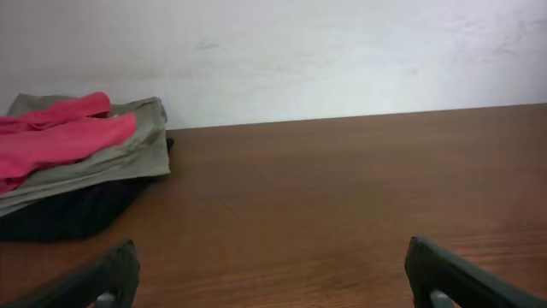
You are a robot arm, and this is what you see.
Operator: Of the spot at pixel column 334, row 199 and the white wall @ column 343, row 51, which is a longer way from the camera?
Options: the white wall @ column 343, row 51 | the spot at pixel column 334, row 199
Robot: the white wall @ column 343, row 51
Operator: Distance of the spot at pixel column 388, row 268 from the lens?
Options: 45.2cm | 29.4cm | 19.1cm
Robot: 29.4cm
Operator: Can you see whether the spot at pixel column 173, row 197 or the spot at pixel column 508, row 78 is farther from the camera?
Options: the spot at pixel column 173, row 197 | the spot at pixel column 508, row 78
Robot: the spot at pixel column 508, row 78
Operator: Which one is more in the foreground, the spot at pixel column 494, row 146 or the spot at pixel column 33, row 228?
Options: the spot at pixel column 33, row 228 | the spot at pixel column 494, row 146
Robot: the spot at pixel column 33, row 228
